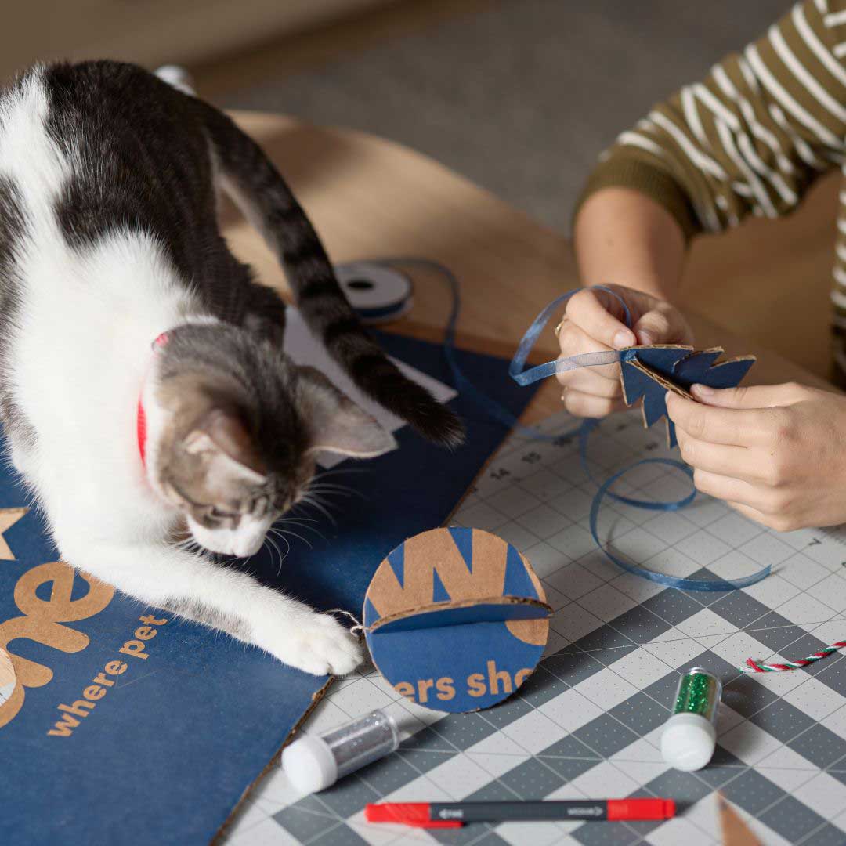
Tell me which of the red marker and the surface at (x=689, y=184) sits nearer to the lens.
The red marker
Tell me which of the cardboard circle ornament near (x=456, y=620) and the ribbon spool near (x=376, y=290) sits nearer to the lens.
The cardboard circle ornament
Tell me which of the green glitter tube near (x=692, y=721) and the surface at (x=736, y=542) sits nearer to the lens.
The green glitter tube near (x=692, y=721)
From the camera, how far is the surface at (x=685, y=714)? No need to be exact. Spell it out.
Thirty inches
